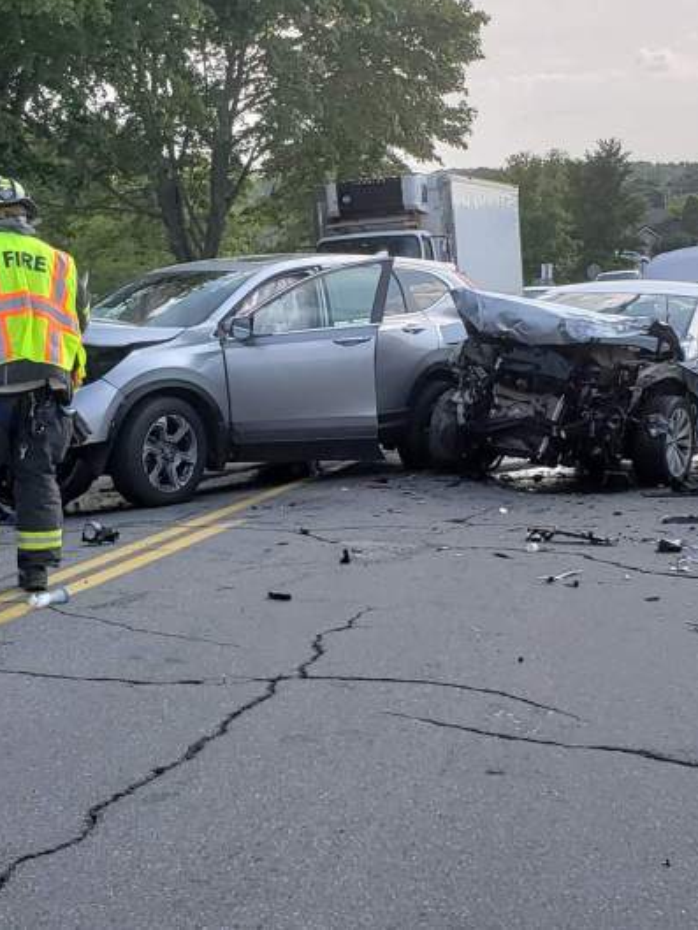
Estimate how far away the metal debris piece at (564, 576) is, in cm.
747.1
